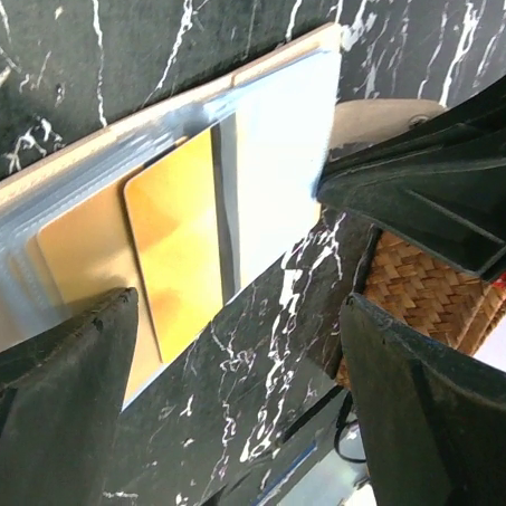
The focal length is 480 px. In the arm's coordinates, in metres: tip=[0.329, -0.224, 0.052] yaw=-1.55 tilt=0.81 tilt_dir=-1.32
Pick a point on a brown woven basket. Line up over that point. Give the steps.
Brown woven basket: at (447, 304)
Going straight down, the gripper lands at: (168, 250)
Error right in the picture ≈ 0.178 m
Error up in the picture ≈ -0.129 m
Picture right, in the arm's axes = (cos(yaw), sin(yaw)) = (cos(-1.55), sin(-1.55)) = (0.021, -1.000)
Picture up, in the arm's axes = (-sin(yaw), cos(yaw)) = (1.000, 0.021)
Move = error right × picture right + error up × picture up = 0.178 × (0.021, -1.000) + (-0.129) × (1.000, 0.021) = (-0.125, -0.181) m
New position = tip + move = (0.329, -0.224) + (-0.125, -0.181) = (0.204, -0.405) m
Length of the move = √((-0.125)² + (-0.181)²) = 0.220 m
Lined up already (within 0.02 m)? 0.220 ≥ 0.02, so no
